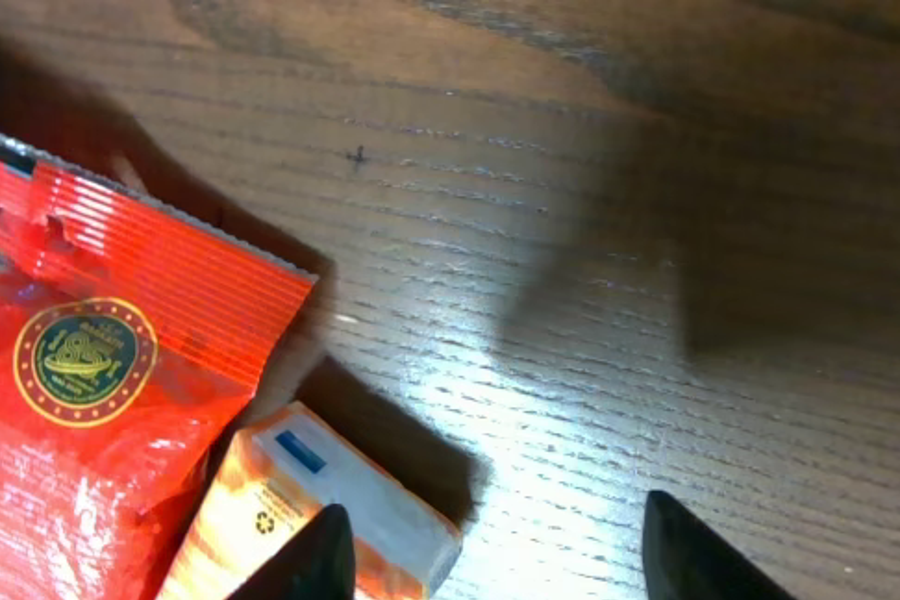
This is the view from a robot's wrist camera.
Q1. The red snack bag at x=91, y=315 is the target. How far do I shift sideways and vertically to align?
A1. Shift 8.4 cm left and 2.1 cm up.

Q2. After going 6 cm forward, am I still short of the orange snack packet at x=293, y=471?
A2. no

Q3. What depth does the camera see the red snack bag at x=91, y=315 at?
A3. 12.8 cm or so.

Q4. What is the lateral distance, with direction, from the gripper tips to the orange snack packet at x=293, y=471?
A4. 3.9 cm left, roughly.

